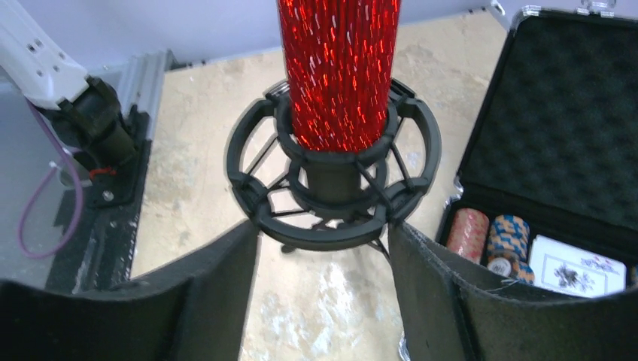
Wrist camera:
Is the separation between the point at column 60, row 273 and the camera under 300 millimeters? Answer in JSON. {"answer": false}
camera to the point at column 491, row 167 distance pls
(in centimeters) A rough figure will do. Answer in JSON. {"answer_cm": 39}
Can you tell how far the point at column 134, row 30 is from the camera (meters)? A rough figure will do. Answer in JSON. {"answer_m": 0.67}
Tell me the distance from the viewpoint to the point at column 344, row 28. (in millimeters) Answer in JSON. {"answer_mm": 100}
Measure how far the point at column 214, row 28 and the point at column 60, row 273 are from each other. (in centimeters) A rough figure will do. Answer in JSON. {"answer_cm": 54}
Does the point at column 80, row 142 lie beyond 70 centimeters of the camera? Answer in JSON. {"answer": false}
